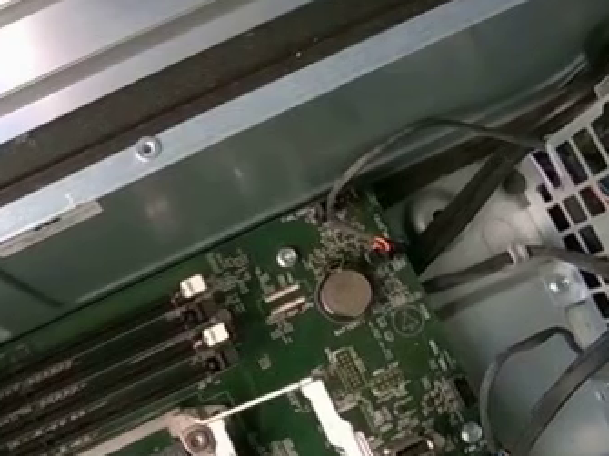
Is the spot at pixel <368, 238> at less than 10 cm from the camera? -> nope
I need to know which is nearer the camera, the spot at pixel <248, 22> or the spot at pixel <295, 135>. Reply in plain English. -> The spot at pixel <295, 135> is closest.
Range to the spot at pixel <249, 298> (cm)? Reply in plain English. -> Depth: 29.1 cm.
Compute the depth of the spot at pixel <57, 73> in camera coordinates. Give it in cm. Reply in plain English. -> 32.0 cm from the camera.
